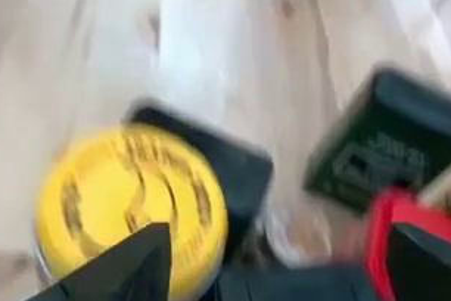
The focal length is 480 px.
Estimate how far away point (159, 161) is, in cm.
13.1
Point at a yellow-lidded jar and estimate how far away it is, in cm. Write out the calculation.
Pixel: (130, 180)
Edge pixels: (44, 183), (223, 242)
Apparent size = sqrt((223 - 44)**2 + (242 - 183)**2) = 188 px
Physical size ~ 4.8 cm
Distance from the camera = focal length * physical size / apparent size = 480 * 4.8 / 188 = 12.3 cm
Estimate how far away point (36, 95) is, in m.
0.262
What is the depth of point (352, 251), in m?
0.187
